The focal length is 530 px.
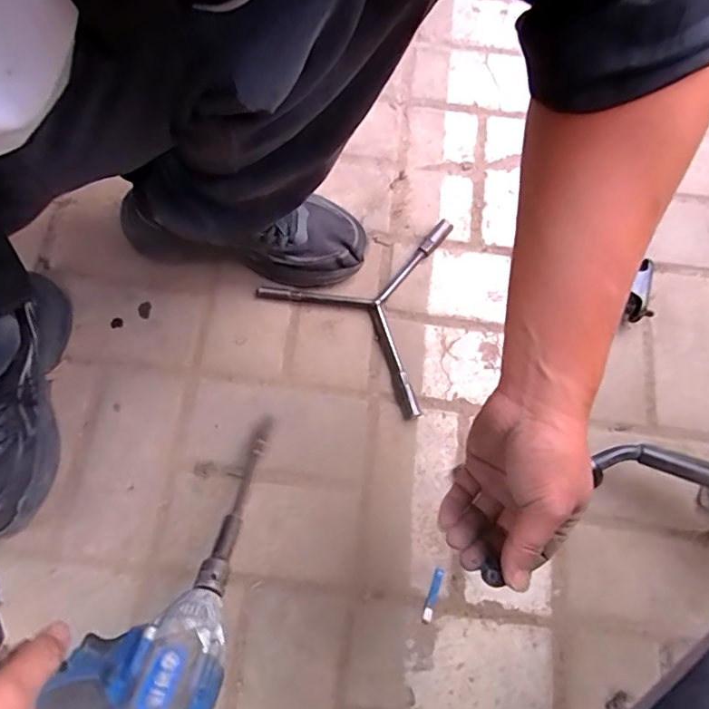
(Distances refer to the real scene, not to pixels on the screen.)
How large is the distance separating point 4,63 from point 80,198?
1.609 ft

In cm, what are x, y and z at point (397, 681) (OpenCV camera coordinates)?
(3.9, 30.1, 48.3)

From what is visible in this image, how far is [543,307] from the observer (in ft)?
1.009

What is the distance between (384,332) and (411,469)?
5.93 inches

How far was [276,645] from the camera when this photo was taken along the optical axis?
484mm

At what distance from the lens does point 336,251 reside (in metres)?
0.569

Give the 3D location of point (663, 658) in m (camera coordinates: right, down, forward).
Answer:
(0.286, 0.283, 0.500)

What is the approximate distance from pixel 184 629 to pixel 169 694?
0.038 metres

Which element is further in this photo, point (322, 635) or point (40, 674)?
point (322, 635)

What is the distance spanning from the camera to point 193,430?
54.9 centimetres

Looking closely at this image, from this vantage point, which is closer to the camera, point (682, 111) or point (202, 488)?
point (682, 111)

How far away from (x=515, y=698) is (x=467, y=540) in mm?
241

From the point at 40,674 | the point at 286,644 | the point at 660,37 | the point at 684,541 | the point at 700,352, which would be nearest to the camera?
the point at 660,37

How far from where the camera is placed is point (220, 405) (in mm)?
559

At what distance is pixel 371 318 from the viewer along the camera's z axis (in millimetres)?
597

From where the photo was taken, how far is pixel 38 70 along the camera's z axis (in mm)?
187

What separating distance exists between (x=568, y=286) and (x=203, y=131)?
8.94 inches

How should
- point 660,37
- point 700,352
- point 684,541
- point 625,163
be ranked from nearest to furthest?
point 660,37, point 625,163, point 684,541, point 700,352

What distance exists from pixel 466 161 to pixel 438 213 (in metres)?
0.080

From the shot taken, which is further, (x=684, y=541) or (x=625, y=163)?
(x=684, y=541)

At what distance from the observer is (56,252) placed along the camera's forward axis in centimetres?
58.9

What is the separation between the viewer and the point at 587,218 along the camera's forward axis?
28.3 centimetres

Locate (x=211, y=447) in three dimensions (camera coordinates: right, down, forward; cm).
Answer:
(-14.9, 9.7, 54.3)
